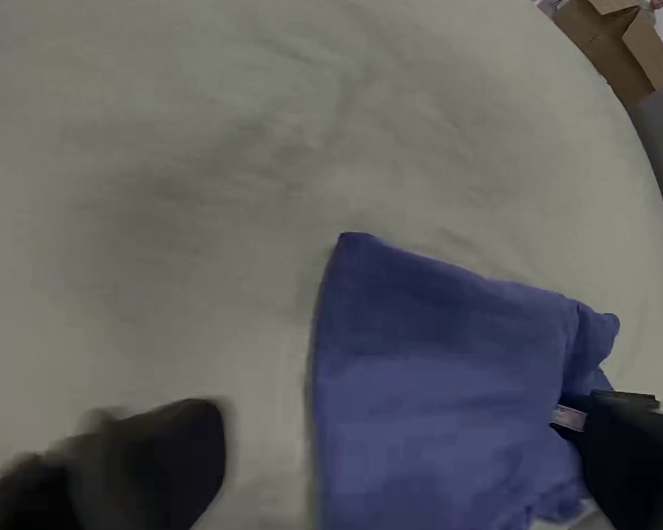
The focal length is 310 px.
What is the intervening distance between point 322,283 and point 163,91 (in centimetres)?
15.5

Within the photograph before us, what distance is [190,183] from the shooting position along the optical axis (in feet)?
0.512

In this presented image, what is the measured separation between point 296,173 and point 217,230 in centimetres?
5.8

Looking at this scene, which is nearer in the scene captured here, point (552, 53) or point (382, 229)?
point (382, 229)

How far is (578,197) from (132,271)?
477 mm

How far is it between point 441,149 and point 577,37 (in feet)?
10.117

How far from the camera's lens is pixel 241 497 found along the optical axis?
125mm

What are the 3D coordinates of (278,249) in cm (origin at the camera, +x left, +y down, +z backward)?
(2.8, -0.8, -16.6)

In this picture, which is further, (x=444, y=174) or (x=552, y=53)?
(x=552, y=53)

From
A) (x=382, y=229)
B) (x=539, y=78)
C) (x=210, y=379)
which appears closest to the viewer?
(x=210, y=379)

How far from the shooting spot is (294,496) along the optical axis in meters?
0.134

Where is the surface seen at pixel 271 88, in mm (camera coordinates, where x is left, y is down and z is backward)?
(45, -117, -189)

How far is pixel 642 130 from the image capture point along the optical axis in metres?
0.805

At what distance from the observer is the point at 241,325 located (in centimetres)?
14.9

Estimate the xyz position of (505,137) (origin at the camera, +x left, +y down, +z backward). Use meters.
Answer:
(-0.183, -0.140, -0.283)

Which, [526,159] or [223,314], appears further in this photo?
[526,159]

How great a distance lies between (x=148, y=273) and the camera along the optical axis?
0.139m

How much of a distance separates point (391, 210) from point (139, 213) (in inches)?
5.88

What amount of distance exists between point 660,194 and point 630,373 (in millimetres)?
1036

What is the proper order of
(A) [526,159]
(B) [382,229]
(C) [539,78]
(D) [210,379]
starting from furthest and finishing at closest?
(C) [539,78] > (A) [526,159] > (B) [382,229] > (D) [210,379]

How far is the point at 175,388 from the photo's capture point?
0.429 ft

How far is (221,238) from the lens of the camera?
15.6cm

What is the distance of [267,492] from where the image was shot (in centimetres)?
13.0
